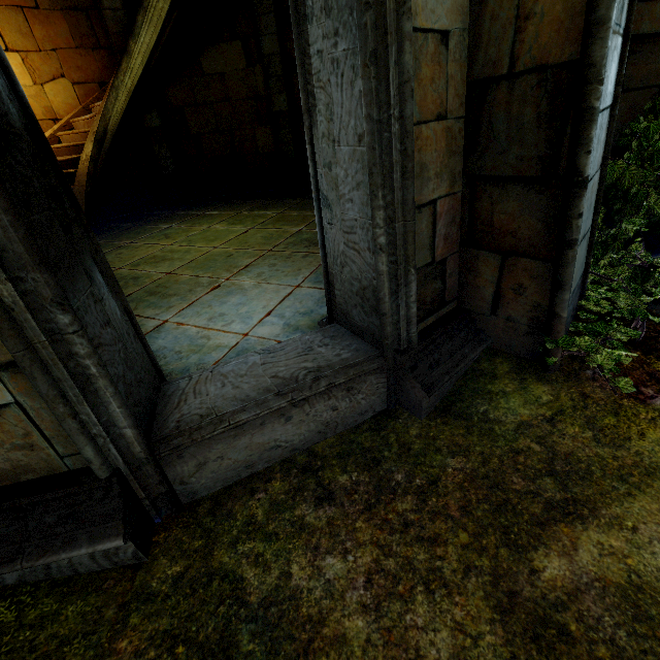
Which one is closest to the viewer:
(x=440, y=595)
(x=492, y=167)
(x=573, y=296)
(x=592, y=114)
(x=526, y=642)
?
(x=526, y=642)

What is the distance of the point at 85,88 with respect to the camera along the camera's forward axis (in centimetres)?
770

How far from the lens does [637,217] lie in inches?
136

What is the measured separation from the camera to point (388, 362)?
240 cm

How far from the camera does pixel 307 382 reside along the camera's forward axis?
227cm

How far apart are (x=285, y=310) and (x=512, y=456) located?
2.51 metres

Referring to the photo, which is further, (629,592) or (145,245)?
(145,245)

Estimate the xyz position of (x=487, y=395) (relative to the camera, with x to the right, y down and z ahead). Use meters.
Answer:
(1.17, 0.49, 2.45)

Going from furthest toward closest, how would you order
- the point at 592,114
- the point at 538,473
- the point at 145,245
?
1. the point at 145,245
2. the point at 538,473
3. the point at 592,114

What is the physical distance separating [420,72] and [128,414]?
2.40m

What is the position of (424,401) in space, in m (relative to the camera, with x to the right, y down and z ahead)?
(0.67, 0.51, 2.36)

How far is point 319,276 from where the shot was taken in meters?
4.36

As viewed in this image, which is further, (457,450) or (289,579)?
(457,450)

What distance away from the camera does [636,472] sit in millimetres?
1829

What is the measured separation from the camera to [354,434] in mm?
2508

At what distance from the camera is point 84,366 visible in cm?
153

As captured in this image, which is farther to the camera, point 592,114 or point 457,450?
point 457,450

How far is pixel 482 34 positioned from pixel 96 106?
331 inches

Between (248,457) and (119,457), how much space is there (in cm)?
76

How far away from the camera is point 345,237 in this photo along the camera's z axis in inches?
89.0

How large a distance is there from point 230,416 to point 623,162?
172 inches

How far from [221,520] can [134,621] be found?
0.58 meters

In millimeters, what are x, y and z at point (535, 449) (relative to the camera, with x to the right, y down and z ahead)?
(1294, 749, 2076)
